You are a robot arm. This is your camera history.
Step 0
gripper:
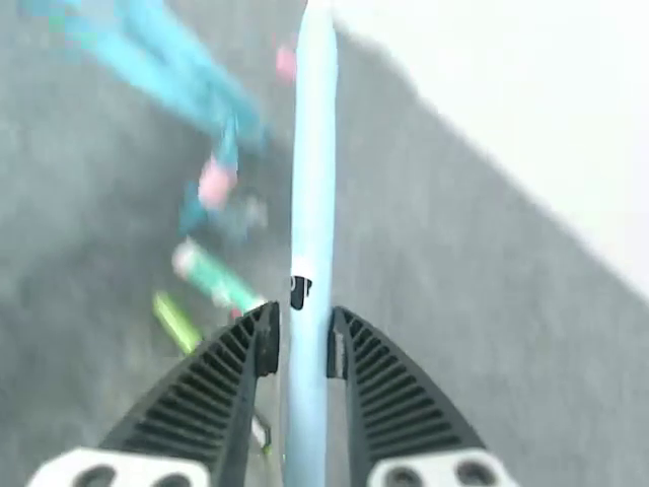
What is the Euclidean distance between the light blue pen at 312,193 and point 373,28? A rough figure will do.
My estimate is 16 inches.
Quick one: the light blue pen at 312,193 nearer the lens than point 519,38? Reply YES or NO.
YES
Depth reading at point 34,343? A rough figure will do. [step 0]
The camera is 11 inches from point 34,343.
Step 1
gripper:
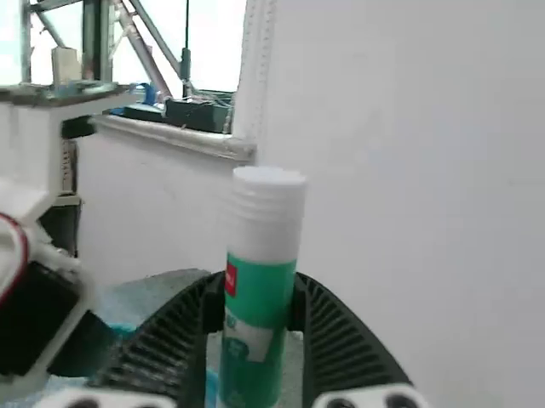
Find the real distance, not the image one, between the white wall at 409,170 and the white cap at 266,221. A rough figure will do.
About 15 inches, straight-line.
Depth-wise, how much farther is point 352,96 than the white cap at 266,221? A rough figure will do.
My estimate is 16 inches.
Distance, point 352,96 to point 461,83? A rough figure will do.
Around 5 inches.
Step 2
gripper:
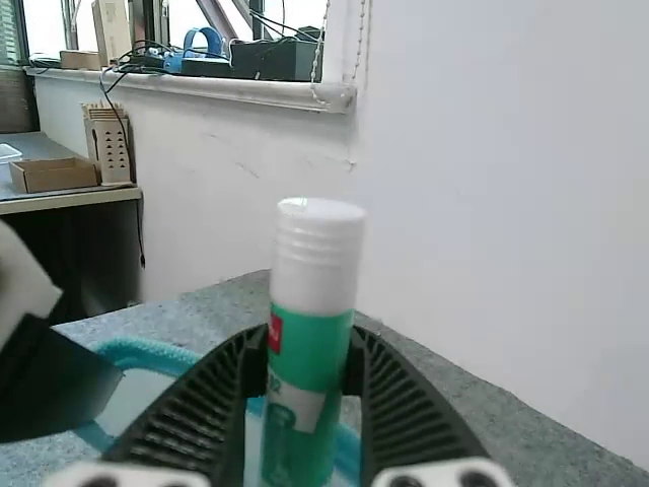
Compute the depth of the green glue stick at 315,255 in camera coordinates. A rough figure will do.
It's 4 inches away.
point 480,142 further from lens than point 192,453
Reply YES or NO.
YES
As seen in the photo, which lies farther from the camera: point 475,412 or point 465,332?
Farther: point 465,332
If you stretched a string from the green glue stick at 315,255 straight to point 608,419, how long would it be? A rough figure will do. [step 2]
The distance is about 16 inches.
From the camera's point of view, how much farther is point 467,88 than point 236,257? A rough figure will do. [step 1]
My estimate is 12 inches.
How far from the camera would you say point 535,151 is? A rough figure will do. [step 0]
18 inches or so.
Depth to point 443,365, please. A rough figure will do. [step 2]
It's roughly 18 inches from the lens.
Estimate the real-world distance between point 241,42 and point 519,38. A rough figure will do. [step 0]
Roughly 10 inches.
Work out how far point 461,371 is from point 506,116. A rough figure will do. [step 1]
Roughly 11 inches in a straight line.
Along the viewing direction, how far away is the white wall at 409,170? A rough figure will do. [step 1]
The white wall at 409,170 sits about 18 inches away.
